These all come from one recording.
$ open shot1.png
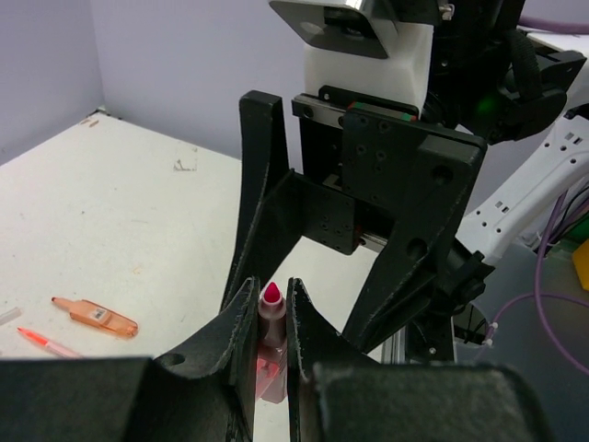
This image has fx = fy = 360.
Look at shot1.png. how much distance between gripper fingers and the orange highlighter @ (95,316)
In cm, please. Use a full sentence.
The distance separating the orange highlighter @ (95,316) from the fingertips is 39.5 centimeters.
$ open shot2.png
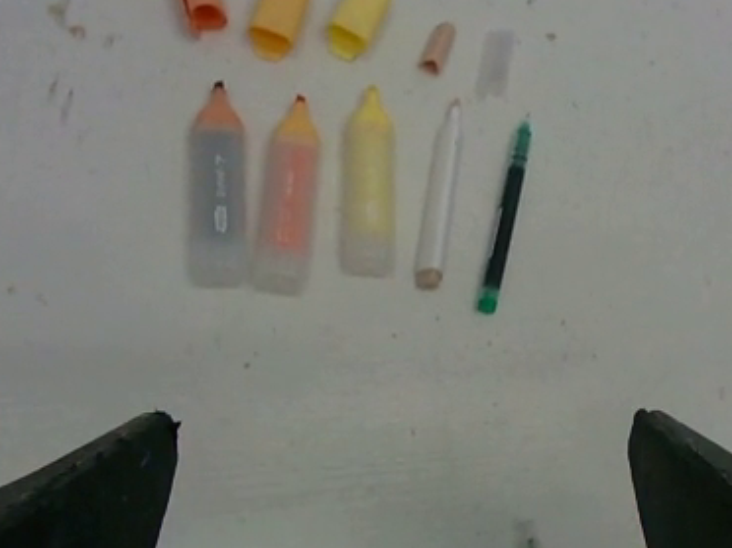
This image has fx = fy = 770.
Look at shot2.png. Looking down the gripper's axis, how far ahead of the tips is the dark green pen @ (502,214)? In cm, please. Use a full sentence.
Counting only the direction the gripper points, the dark green pen @ (502,214) is ahead of the jaw tips by 22.3 centimeters.
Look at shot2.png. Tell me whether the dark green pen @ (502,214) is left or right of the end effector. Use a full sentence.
Measured against the claw, the dark green pen @ (502,214) lies right.
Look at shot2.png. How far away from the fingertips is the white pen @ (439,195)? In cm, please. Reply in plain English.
Straight-line range from the fingertips to the white pen @ (439,195): 26.2 centimeters.
